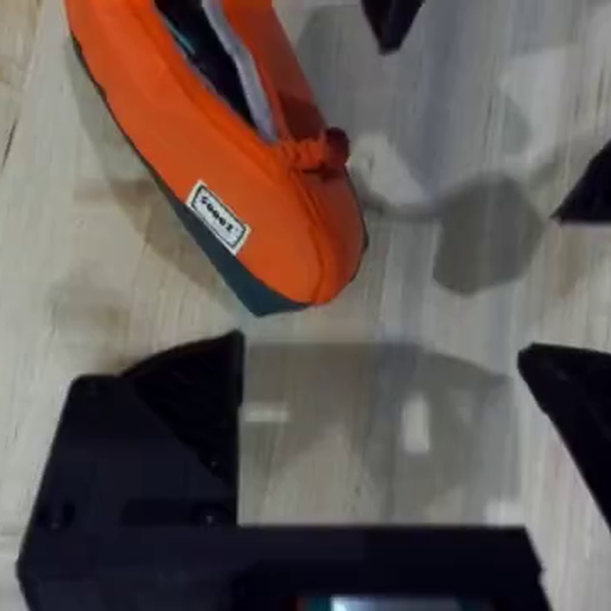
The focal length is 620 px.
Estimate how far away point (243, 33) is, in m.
0.274
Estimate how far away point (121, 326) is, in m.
0.344
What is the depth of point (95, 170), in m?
0.359
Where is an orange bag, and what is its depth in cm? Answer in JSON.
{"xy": [190, 65], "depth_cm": 27.0}
